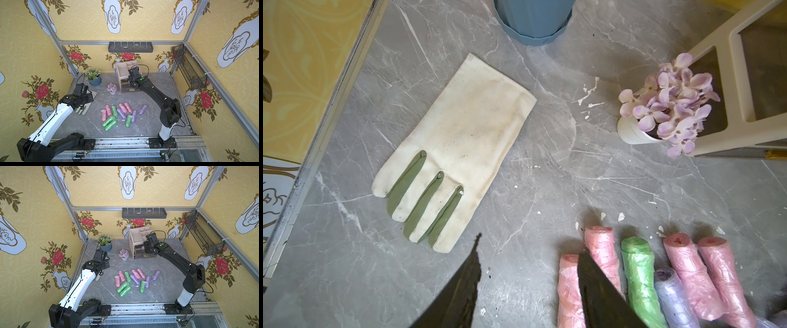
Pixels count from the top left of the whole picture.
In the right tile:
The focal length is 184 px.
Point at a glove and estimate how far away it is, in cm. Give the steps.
Pixel: (455, 136)
Endpoints: (413, 129), (492, 180)
Size in the image = √((492 − 413)² + (180 − 129)²) = 94 px
Real size ≈ 13.4 cm
Distance from the camera = focal length × real size ÷ size in the image = 184 × 13.4 ÷ 94 = 26.2 cm
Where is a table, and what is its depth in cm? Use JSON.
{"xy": [547, 170], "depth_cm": 28.4}
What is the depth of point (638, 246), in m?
0.248
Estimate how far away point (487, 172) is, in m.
0.266
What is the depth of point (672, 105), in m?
0.208
